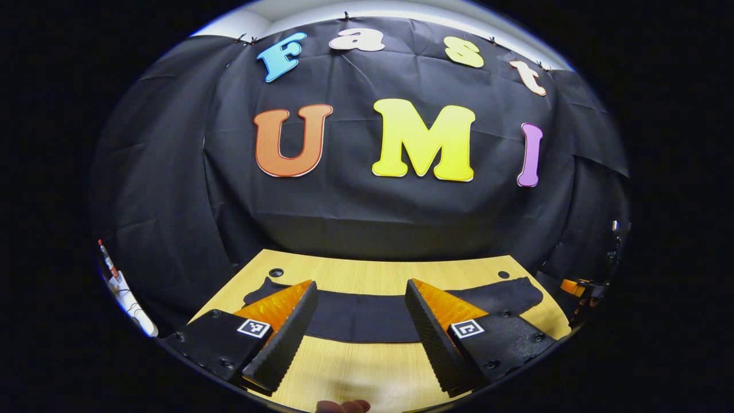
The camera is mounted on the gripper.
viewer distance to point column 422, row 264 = 62.8 cm
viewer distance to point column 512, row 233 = 58.1 cm
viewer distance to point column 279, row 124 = 55.4 cm
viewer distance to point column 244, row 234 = 69.5 cm
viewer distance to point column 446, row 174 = 54.6 cm
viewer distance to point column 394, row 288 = 51.1 cm
